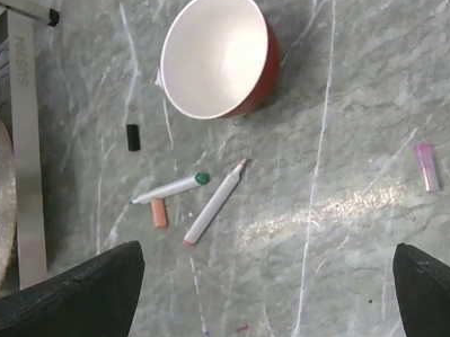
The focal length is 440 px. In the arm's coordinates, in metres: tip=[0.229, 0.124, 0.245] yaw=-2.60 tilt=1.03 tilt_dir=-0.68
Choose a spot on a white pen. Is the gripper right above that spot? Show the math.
White pen: at (203, 220)
Where the gripper would land: (429, 240)
Gap right in the image: about -0.222 m
Gap up in the image: about 0.018 m
Image right, in the arm's axes = (cos(yaw), sin(yaw)) = (cos(-2.60), sin(-2.60)) = (-0.857, -0.516)
Image up, in the arm's axes = (-sin(yaw), cos(yaw)) = (0.516, -0.857)
Move = gap right * image right + gap up * image up = -0.222 * (-0.857, -0.516) + 0.018 * (0.516, -0.857) = (0.200, 0.099) m
New position = tip + move = (0.229, 0.124) + (0.200, 0.099) = (0.429, 0.223) m
Distance to move = sqrt(0.200^2 + 0.099^2) = 0.223 m
Lined up (within 0.02 m)? 0.223 >= 0.02, so no
